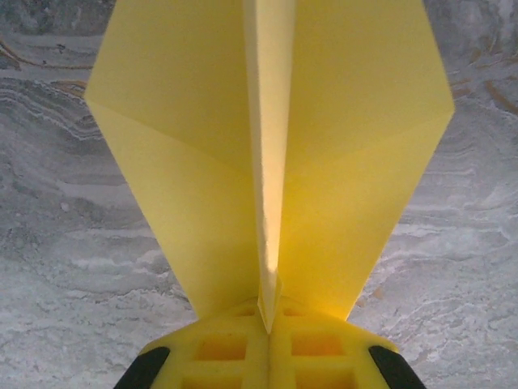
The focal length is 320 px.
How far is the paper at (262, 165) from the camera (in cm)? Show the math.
True span ≈ 6.9 cm
Edges: (119, 165), (425, 165)
Span in pixels = 425 − 119 = 306 px
Depth = focal length × true span / span in pixels = 320 × 6.9 / 306 = 7.2 cm
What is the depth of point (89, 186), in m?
0.105
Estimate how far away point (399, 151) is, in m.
0.070
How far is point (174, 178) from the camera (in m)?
0.071
